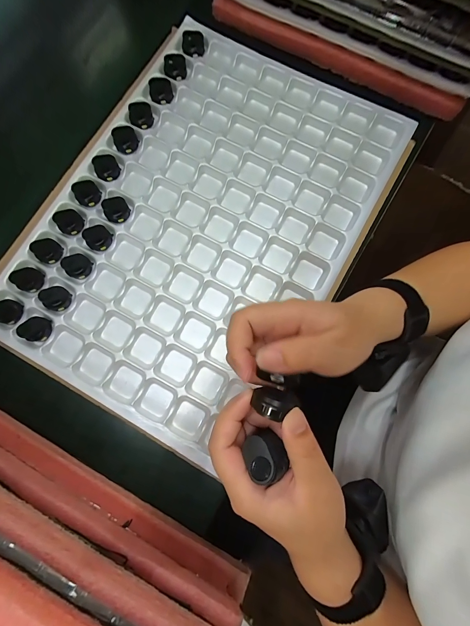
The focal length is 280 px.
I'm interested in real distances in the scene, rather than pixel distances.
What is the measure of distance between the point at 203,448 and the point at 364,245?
32.7cm

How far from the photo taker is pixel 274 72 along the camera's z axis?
1.409 ft

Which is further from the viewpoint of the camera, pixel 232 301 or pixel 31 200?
pixel 31 200

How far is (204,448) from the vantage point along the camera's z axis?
29.7 centimetres

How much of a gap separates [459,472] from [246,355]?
177mm

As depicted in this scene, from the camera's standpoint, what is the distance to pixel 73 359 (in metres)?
0.32

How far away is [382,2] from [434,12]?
0.187 feet

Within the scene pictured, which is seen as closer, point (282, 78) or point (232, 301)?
point (232, 301)

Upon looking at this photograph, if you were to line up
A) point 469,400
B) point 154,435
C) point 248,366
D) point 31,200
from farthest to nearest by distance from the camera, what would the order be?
point 31,200
point 154,435
point 469,400
point 248,366

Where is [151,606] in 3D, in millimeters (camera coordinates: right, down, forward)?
(-56, 195, 167)

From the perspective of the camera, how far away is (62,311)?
33.0 cm

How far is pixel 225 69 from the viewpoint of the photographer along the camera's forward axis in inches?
16.49

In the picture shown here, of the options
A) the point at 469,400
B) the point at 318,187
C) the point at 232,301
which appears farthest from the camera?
the point at 318,187

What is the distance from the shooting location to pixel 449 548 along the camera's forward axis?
0.19 m

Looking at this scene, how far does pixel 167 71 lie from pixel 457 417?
528 mm

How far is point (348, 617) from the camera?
0.647ft

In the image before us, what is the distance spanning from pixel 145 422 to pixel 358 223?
0.35m

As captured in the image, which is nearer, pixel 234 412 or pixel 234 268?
pixel 234 412

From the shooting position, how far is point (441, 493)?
20.6 cm

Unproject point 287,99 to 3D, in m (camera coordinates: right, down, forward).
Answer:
(0.069, -0.291, 0.418)

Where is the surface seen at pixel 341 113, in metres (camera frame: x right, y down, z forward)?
(0.142, -0.268, 0.416)

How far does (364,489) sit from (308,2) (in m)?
0.57

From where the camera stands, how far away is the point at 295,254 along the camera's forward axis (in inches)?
14.26
